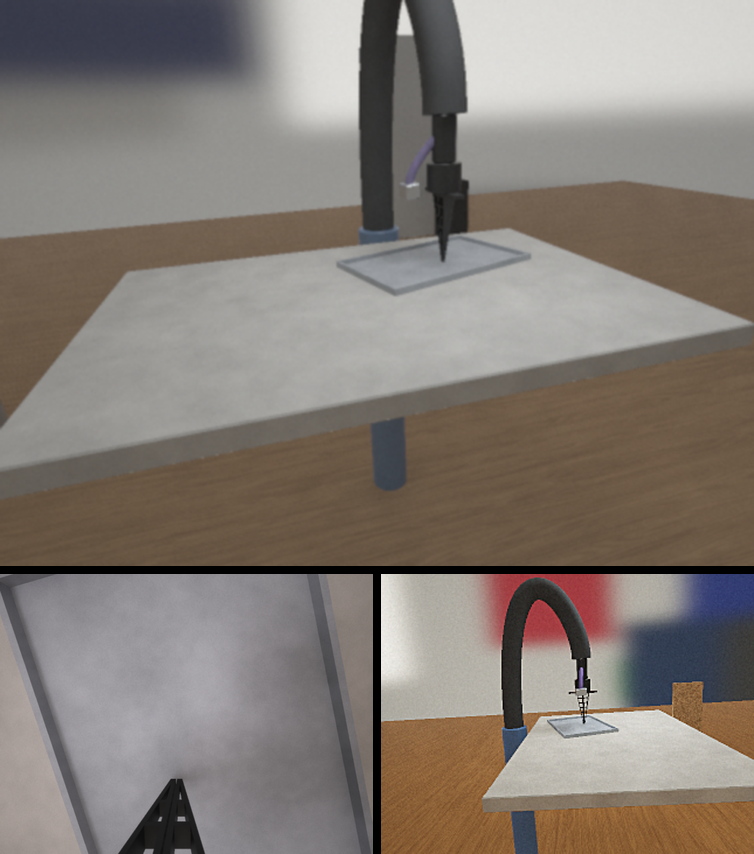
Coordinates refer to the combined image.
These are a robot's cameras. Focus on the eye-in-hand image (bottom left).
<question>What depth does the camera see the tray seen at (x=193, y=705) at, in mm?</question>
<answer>around 117 mm</answer>
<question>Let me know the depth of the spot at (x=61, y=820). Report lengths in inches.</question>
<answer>around 5.0 in</answer>
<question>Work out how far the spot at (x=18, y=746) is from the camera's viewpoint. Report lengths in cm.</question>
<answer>around 12.3 cm</answer>
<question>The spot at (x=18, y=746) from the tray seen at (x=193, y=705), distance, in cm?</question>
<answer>around 12.3 cm</answer>
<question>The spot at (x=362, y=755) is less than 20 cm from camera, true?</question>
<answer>yep</answer>
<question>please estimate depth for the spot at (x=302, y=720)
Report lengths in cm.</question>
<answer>around 11.7 cm</answer>
